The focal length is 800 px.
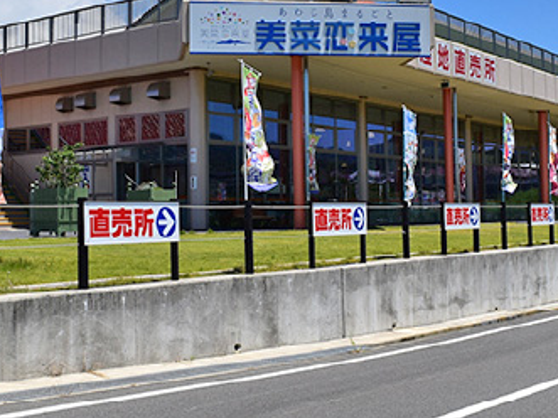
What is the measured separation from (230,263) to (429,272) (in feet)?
11.0

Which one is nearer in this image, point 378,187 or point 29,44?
point 29,44

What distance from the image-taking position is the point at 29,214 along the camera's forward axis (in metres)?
26.4

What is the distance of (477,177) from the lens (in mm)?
46276

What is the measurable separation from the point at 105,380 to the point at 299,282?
12.0 ft

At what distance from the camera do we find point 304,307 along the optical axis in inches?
445

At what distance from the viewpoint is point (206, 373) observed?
9172 millimetres

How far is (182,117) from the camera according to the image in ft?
95.0

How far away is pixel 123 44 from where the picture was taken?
92.3 ft

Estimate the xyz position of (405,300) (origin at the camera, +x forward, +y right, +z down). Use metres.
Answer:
(13.15, 2.03, 1.48)

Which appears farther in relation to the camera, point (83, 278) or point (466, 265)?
point (466, 265)

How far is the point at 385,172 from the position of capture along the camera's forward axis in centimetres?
3824

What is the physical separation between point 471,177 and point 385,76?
1597 centimetres

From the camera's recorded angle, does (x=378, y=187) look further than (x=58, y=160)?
Yes

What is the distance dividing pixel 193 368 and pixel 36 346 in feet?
5.95

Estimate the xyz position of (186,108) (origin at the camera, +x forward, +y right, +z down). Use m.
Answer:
(28.84, -3.35, -3.63)

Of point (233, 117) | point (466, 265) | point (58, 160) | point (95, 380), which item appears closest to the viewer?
point (95, 380)

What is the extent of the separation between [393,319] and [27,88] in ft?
77.8

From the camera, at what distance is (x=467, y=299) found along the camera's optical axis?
1467 centimetres

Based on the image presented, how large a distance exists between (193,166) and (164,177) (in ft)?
4.84

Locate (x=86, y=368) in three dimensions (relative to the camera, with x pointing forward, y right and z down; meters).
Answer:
(8.75, -2.09, 1.73)

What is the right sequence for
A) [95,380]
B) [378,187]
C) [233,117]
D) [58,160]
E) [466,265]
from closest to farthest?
[95,380] → [466,265] → [58,160] → [233,117] → [378,187]

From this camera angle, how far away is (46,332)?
27.7ft
